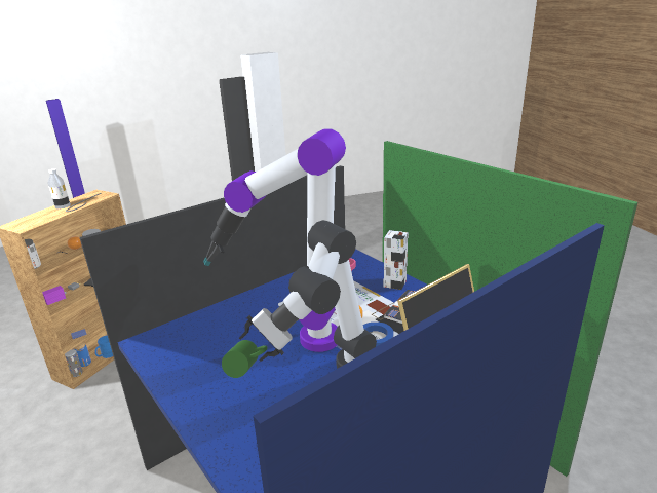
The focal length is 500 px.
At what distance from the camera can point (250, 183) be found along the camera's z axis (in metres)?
1.455

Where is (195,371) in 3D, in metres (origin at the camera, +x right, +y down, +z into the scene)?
(-0.398, 0.373, 1.482)

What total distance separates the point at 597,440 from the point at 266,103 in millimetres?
2267

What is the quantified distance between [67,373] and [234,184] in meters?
1.537

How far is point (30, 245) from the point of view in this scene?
2.159m

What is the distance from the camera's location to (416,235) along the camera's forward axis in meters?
2.118

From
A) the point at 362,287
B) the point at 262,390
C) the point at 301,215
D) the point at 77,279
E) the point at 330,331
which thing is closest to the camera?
the point at 262,390

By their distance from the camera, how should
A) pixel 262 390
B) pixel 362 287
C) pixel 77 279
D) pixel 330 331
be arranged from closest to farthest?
pixel 262 390, pixel 330 331, pixel 362 287, pixel 77 279

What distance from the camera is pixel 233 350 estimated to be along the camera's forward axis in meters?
1.161

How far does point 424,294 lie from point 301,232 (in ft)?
2.411

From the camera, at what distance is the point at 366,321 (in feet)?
5.497

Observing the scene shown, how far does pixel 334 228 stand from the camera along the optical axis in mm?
1216

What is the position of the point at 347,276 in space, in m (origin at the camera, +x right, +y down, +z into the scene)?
(0.049, 0.078, 1.278)

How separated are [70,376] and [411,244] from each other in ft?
5.682

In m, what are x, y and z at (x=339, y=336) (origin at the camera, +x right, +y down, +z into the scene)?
(0.031, 0.258, 1.421)

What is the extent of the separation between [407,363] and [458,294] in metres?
0.705

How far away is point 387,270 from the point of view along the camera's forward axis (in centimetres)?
184.0

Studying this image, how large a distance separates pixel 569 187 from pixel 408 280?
66.1cm

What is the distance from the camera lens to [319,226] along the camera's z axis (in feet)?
4.066

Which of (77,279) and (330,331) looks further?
(77,279)

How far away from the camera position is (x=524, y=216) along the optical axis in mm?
1675

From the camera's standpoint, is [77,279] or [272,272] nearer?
[272,272]

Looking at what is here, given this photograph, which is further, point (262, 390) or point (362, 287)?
point (362, 287)
